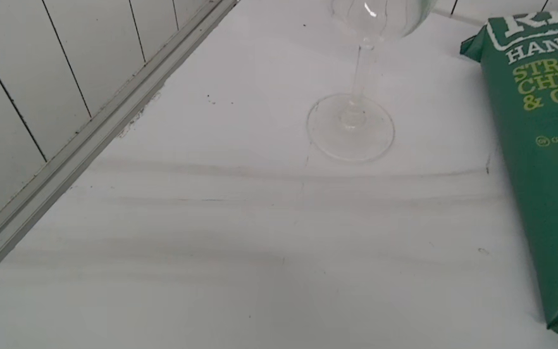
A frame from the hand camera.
[request] Where in the image do you see the worktop, and how far from the camera (in meters)? If it isn't there, say not visible.
[reply] [266, 287], 0.257 m
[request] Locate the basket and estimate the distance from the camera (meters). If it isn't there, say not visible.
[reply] not visible
